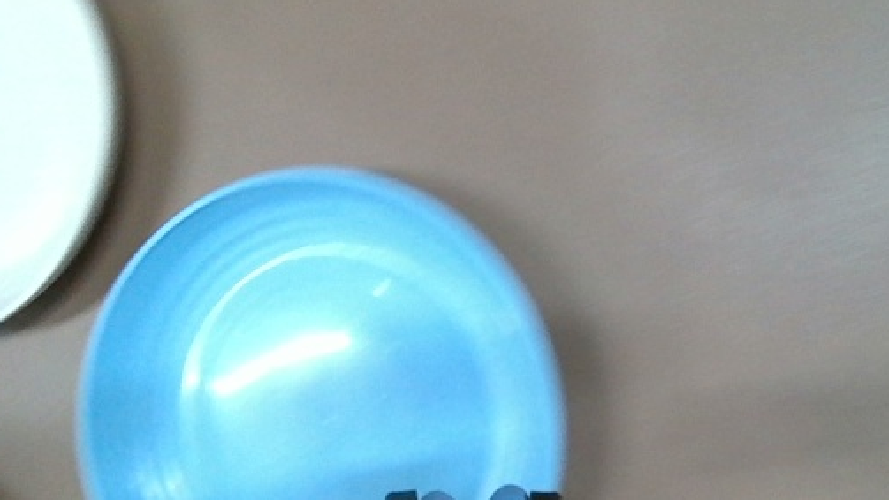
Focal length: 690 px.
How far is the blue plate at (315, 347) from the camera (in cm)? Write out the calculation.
Actual size ≈ 19.5 cm
Edge pixels: (81, 466), (521, 284)
Size in the image = √((521 − 81)² + (466 − 284)²) = 476 px
Depth = focal length × actual size / size in the image = 690 × 19.5 / 476 = 28.3 cm
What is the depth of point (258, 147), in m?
0.292
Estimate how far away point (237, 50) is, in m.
0.294
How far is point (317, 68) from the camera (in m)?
0.288
